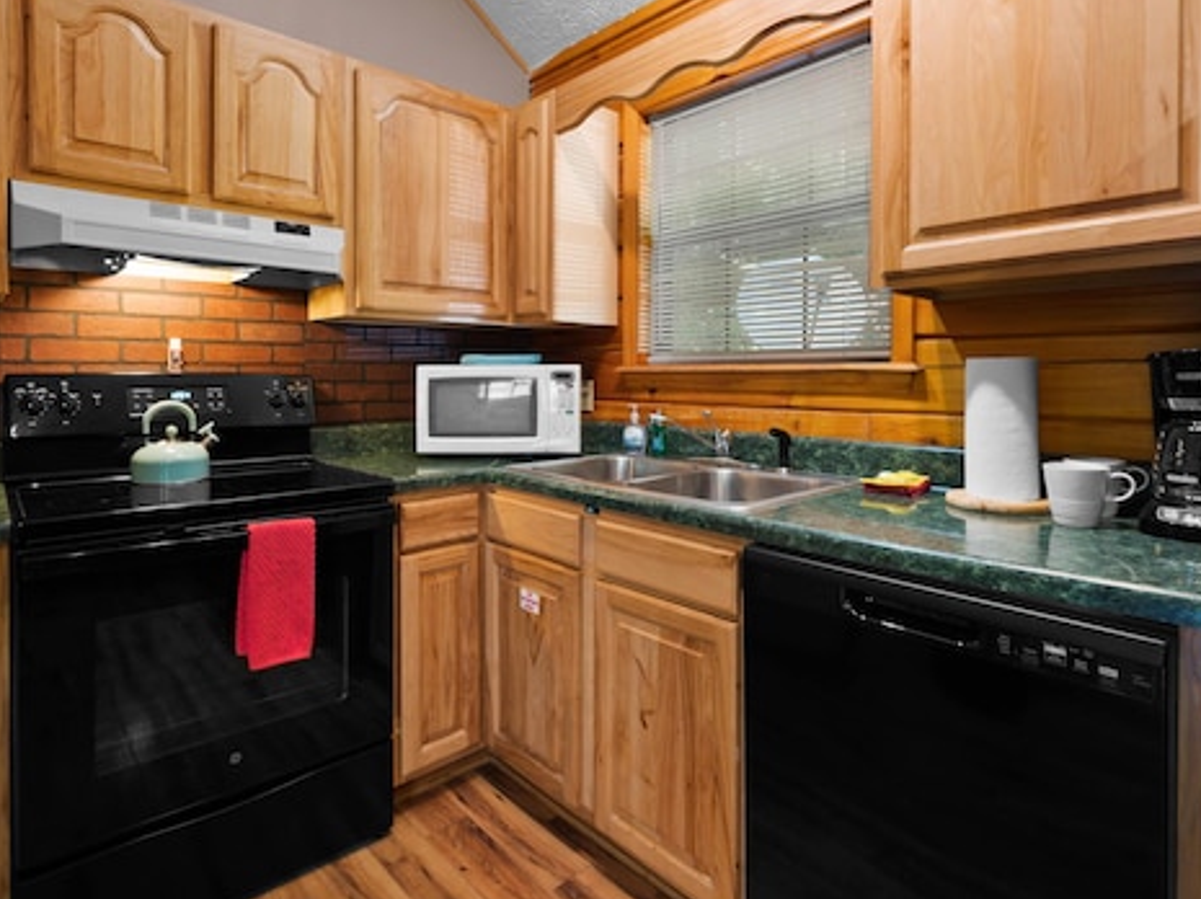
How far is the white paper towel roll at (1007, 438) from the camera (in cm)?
151.8
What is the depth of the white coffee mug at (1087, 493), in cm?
132.5
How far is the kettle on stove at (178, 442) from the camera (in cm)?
192.6
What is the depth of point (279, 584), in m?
1.707
